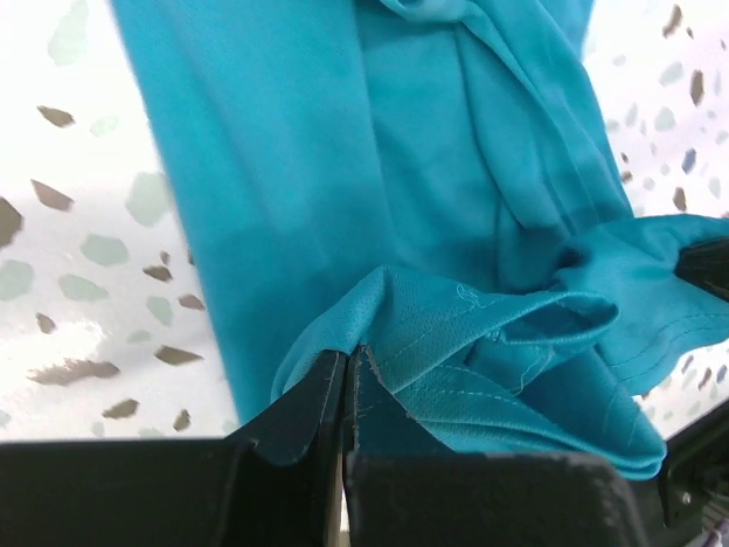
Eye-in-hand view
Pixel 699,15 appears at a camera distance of 27.1cm.
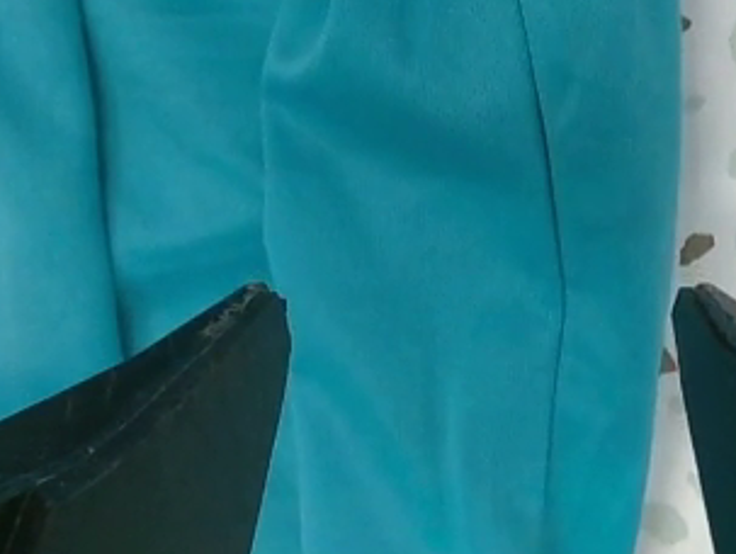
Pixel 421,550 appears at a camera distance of 25.5cm.
